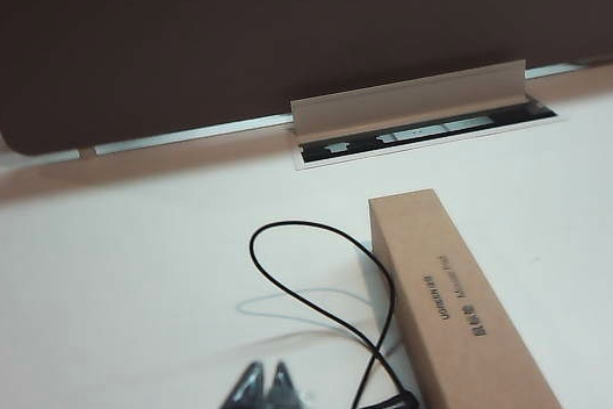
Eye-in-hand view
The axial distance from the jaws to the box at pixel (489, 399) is 148 millimetres.
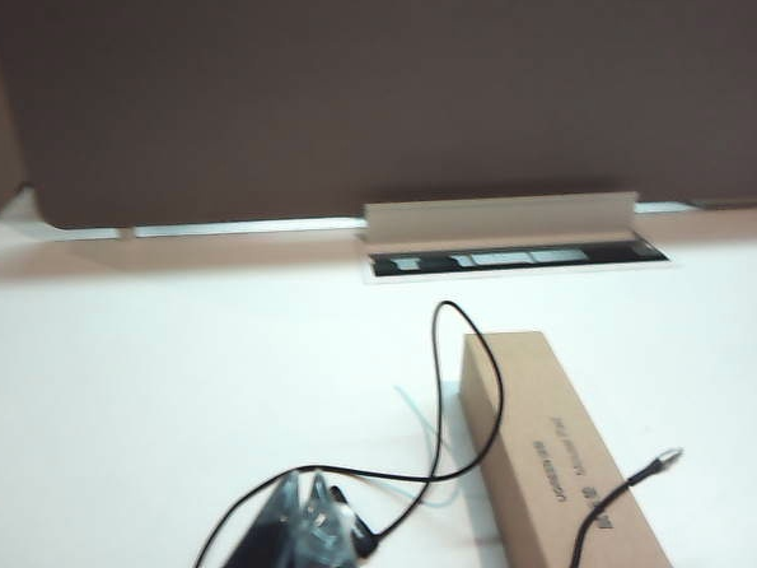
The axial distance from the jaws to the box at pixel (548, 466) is 186 millimetres.
